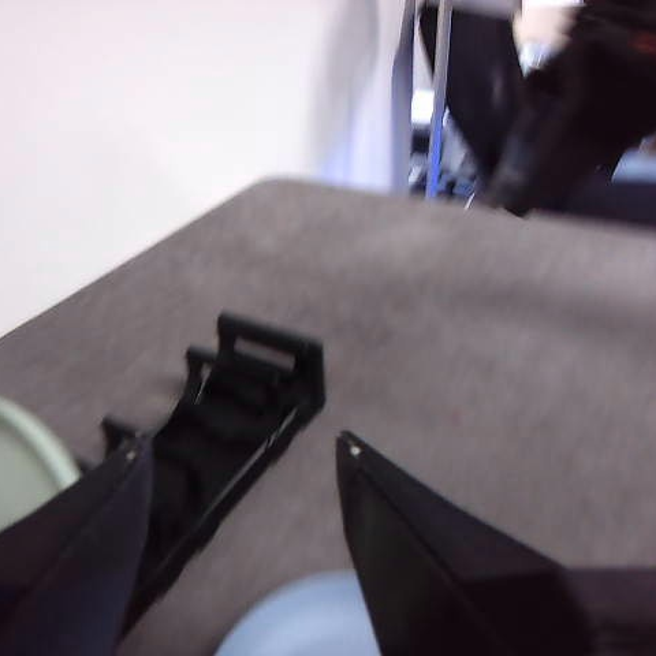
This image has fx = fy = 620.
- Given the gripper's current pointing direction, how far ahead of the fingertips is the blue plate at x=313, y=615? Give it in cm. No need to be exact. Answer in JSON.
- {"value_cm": 22}
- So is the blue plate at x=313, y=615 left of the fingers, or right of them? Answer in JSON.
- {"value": "right"}
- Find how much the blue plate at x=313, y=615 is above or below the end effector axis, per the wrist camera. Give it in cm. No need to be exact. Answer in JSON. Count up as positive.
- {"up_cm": -26}
